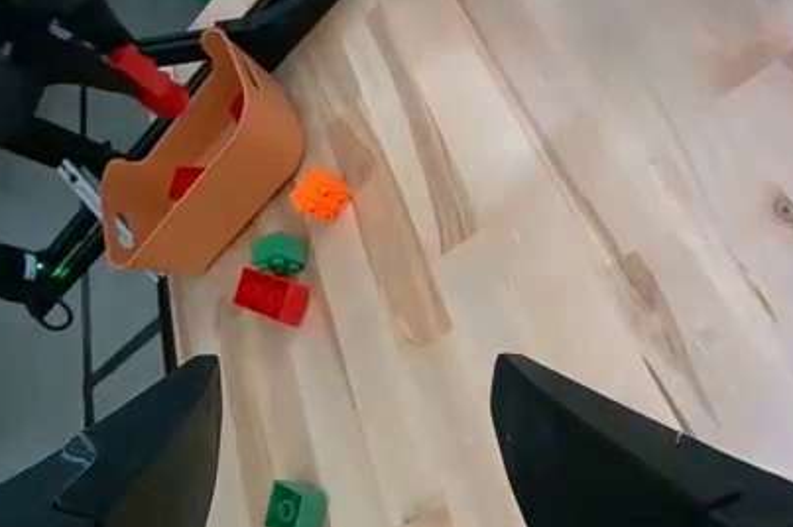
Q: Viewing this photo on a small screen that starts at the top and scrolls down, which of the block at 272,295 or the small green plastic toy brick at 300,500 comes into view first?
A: The block
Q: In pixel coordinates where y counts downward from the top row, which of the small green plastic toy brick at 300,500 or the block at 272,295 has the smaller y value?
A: The block
